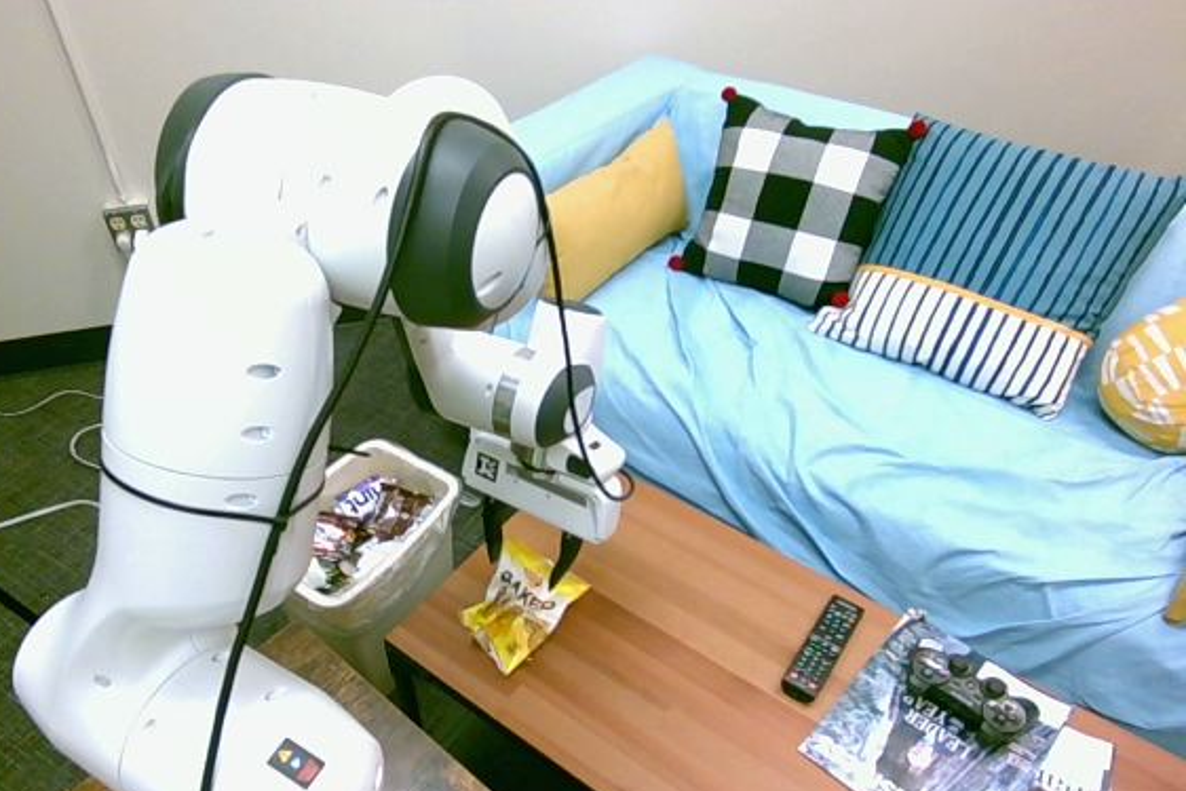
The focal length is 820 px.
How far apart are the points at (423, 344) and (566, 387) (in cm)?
14.2
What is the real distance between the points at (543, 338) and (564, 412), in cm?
8.2
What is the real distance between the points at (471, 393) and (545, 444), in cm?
8.8
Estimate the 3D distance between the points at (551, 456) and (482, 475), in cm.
12.5
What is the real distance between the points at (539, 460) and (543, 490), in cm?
5.2
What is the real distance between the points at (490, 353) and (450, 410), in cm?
7.1
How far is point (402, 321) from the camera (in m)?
0.72
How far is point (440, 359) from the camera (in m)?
0.79
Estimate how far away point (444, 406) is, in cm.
82.6
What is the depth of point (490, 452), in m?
0.98
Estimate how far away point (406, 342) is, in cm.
76.0
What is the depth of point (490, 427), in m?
0.82
